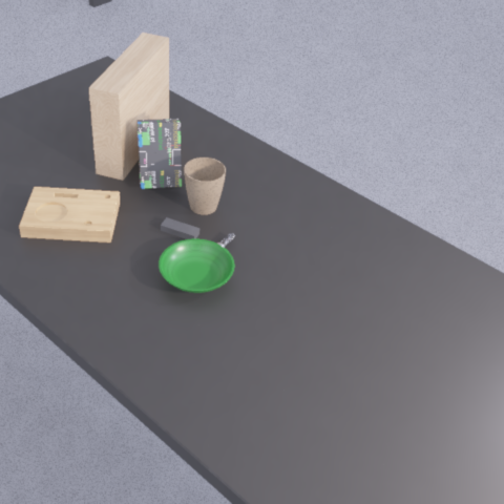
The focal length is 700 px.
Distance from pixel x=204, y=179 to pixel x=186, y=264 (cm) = 17.8
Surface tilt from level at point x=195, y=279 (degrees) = 0
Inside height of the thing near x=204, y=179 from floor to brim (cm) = 7.4
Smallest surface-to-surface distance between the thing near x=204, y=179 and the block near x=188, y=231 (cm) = 4.1
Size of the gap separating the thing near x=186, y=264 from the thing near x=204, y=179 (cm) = 8.3
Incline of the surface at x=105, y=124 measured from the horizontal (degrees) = 90
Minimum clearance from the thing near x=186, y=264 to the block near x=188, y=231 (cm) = 2.6
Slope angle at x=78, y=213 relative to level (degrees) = 0
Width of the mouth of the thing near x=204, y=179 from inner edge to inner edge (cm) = 6.4
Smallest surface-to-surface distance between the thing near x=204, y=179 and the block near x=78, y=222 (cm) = 11.1
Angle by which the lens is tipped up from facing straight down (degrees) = 48
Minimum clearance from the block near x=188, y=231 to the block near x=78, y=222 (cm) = 7.4
